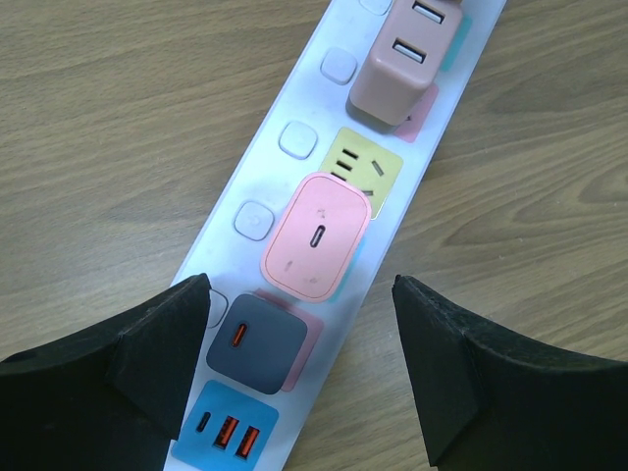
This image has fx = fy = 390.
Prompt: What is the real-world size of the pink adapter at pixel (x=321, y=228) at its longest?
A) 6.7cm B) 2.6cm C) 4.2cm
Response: C) 4.2cm

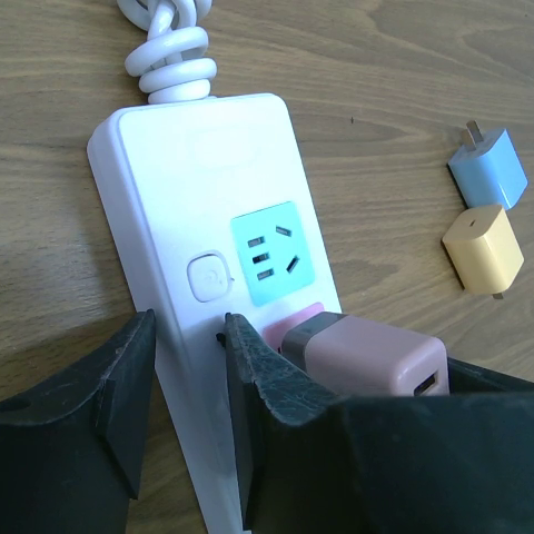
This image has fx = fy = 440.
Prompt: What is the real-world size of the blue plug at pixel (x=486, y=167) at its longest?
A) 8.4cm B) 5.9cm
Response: B) 5.9cm

